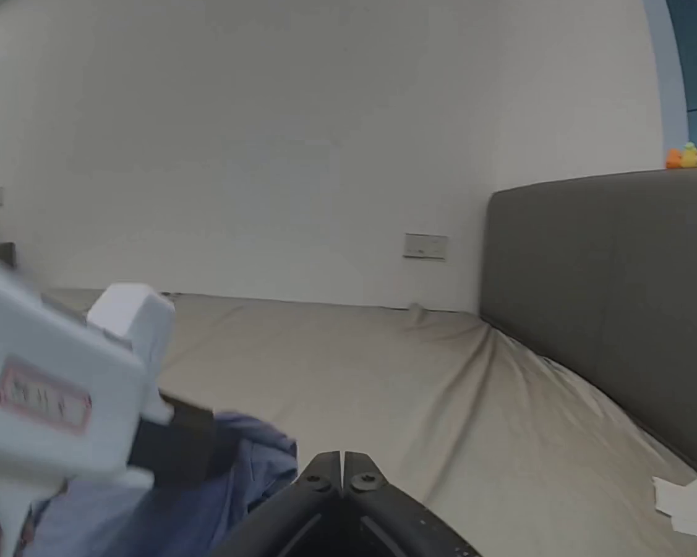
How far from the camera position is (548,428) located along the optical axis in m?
0.53

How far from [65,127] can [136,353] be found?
1.76 metres

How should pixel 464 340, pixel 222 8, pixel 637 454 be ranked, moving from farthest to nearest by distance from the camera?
pixel 222 8 > pixel 464 340 > pixel 637 454

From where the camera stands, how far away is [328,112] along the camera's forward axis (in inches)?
49.93

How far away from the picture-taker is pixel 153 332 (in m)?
0.17

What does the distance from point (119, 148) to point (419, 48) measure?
1316 mm

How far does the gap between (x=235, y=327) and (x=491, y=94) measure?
133.6 cm

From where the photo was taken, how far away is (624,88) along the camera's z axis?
60.8cm

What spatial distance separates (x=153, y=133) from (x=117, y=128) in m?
0.20

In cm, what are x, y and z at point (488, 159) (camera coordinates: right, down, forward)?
(57.2, -49.4, 132.0)

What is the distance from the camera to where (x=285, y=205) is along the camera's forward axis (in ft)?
4.32

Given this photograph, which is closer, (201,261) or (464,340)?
(464,340)

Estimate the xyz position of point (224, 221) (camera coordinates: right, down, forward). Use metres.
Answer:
(-0.483, -0.227, 1.312)

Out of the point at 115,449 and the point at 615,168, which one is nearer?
the point at 115,449

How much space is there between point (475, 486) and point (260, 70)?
1480 millimetres

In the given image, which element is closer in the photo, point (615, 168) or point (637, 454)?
point (637, 454)

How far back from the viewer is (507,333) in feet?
3.63

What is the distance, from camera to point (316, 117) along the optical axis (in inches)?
49.98

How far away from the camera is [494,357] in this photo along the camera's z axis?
0.87 m

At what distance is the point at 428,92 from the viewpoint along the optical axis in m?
1.27

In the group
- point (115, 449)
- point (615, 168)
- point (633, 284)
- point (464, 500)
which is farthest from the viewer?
point (615, 168)

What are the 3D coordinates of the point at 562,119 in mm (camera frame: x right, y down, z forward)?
(657, -506, 890)

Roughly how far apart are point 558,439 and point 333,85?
4.426 feet
